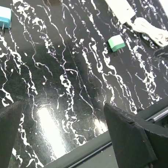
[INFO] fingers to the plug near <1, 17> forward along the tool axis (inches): 11.5
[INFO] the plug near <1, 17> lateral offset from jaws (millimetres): 164 left
